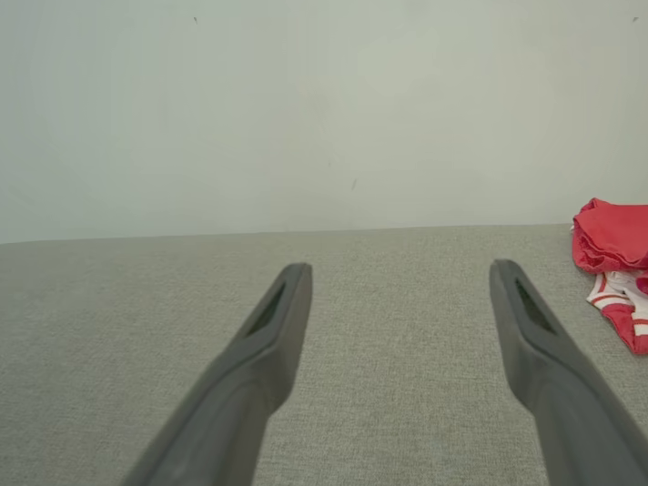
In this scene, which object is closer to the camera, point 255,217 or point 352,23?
point 352,23

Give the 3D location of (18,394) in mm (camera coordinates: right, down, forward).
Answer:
(-202, 102, 332)

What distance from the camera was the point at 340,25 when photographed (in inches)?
23.69

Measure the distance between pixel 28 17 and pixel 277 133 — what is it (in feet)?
1.27

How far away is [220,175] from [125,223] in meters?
0.20

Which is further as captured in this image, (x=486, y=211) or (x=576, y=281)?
(x=486, y=211)

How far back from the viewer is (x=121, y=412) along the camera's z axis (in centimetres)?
29.7

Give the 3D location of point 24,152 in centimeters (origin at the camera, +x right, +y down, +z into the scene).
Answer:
(-47.5, -14.5, 81.4)

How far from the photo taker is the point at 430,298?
345 millimetres

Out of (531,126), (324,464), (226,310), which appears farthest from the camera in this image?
(531,126)

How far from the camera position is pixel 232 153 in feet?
2.35

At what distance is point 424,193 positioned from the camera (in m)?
0.66

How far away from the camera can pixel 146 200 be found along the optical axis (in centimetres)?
79.0

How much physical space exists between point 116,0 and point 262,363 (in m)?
0.74

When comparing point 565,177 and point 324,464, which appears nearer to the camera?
point 324,464

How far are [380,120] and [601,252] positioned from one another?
1.252ft

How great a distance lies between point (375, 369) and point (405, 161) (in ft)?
1.40

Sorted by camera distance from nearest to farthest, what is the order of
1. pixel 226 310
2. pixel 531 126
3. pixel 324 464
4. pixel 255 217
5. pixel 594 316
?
pixel 324 464 → pixel 594 316 → pixel 226 310 → pixel 531 126 → pixel 255 217

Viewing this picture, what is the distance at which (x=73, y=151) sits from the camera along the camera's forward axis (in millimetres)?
789

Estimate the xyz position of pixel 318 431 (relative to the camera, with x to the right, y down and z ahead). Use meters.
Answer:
(-0.003, 0.107, 0.251)

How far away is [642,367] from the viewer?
9.40 inches

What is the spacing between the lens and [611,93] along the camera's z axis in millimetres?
531

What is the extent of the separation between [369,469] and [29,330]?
31.9 centimetres
